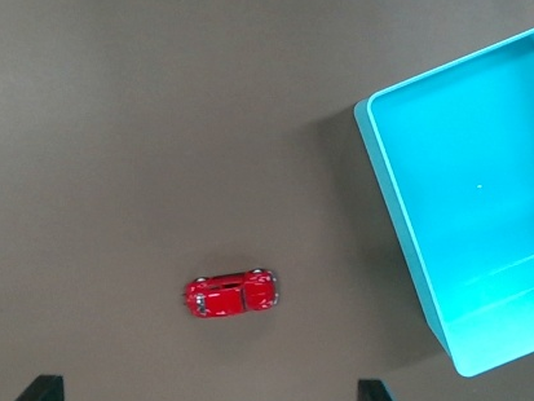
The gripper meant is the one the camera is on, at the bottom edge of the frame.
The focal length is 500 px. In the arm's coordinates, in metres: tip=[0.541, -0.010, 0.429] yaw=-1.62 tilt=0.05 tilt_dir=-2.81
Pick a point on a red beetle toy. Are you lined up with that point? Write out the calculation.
Red beetle toy: at (226, 295)
Where the gripper would land: (228, 214)
Gap right in the picture: about -0.003 m
Gap up in the picture: about -0.078 m
Picture right, in the arm's axes = (cos(yaw), sin(yaw)) = (cos(-1.62), sin(-1.62)) = (-0.049, -0.999)
Picture up, in the arm's axes = (-sin(yaw), cos(yaw)) = (0.999, -0.049)
Move = gap right * picture right + gap up * picture up = -0.003 * (-0.049, -0.999) + (-0.078) * (0.999, -0.049) = (-0.078, 0.007) m
Target = tip + move = (0.541, -0.010) + (-0.078, 0.007) = (0.463, -0.003) m
Distance to move = sqrt((-0.078)^2 + 0.007^2) = 0.078 m
Lined up (within 0.02 m)? 0.078 >= 0.02, so no
